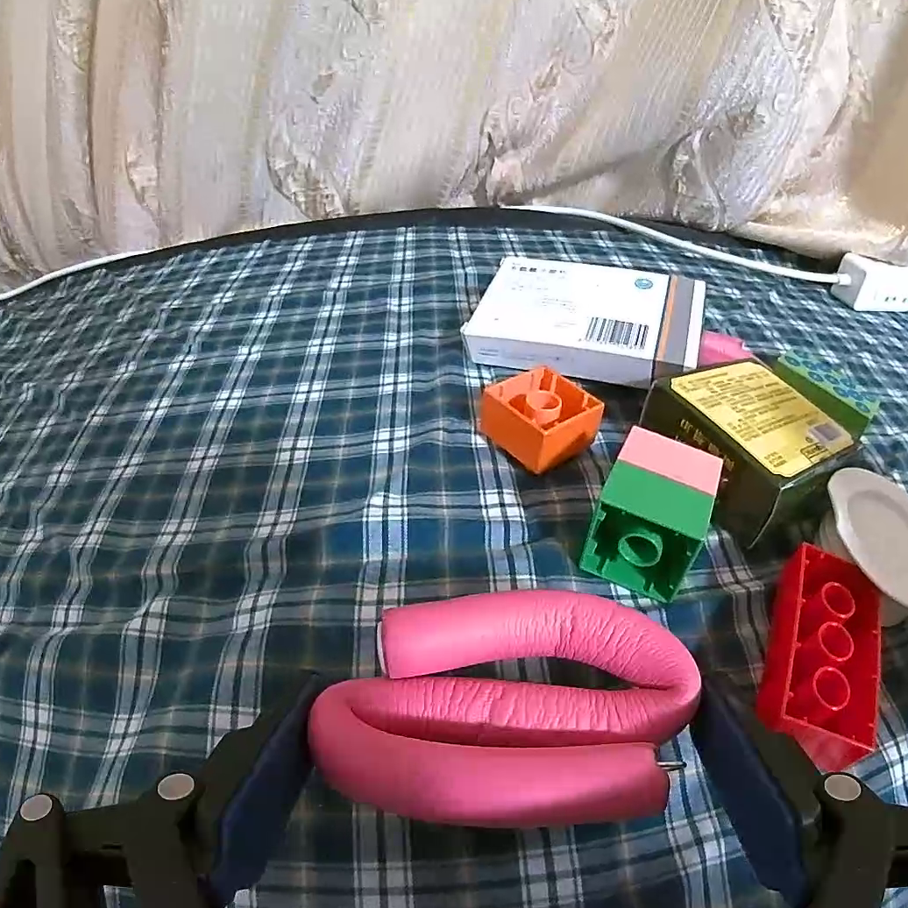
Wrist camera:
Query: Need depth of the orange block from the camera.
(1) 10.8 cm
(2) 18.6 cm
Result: 2
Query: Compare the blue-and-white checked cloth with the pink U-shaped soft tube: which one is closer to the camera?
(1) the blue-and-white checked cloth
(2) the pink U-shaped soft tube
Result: 2
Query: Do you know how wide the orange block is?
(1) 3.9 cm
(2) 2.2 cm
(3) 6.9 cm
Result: 1
